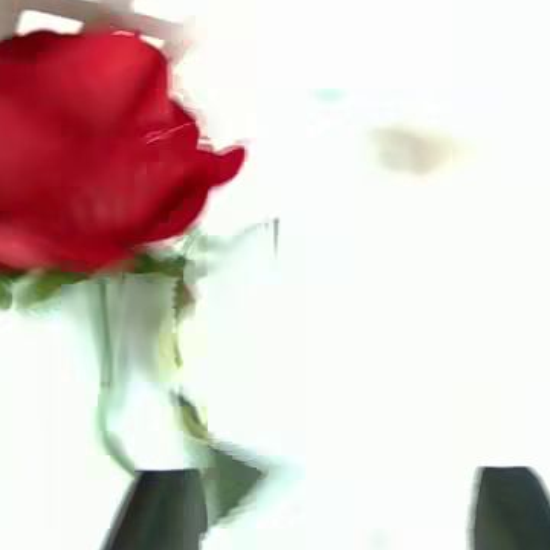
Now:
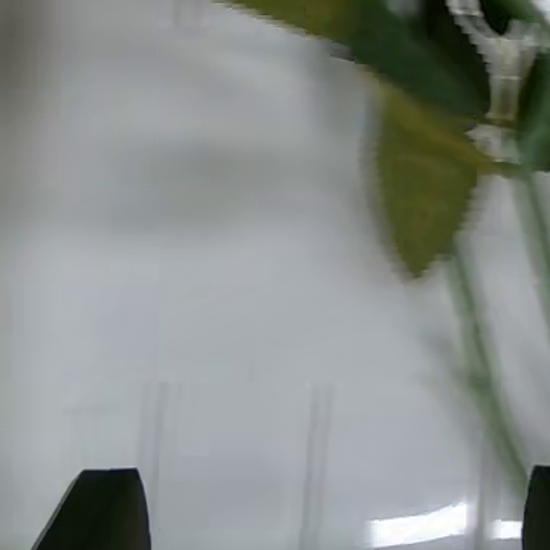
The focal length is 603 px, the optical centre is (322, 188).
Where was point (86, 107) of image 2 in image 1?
out of view
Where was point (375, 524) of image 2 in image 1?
out of view
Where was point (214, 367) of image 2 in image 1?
out of view
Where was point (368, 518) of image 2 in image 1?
out of view
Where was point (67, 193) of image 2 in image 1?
out of view
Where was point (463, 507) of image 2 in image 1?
out of view
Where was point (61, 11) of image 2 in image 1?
out of view
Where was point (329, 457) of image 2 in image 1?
out of view
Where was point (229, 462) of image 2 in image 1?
out of view
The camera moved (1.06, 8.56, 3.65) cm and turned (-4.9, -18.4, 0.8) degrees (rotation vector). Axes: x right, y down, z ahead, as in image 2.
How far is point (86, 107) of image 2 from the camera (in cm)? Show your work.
Same point in image 1: out of view, so can't triangulate
Depth ≈ 17.3 cm
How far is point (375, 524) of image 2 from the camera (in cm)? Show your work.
Same point in image 1: out of view, so can't triangulate
Depth ≈ 19.0 cm
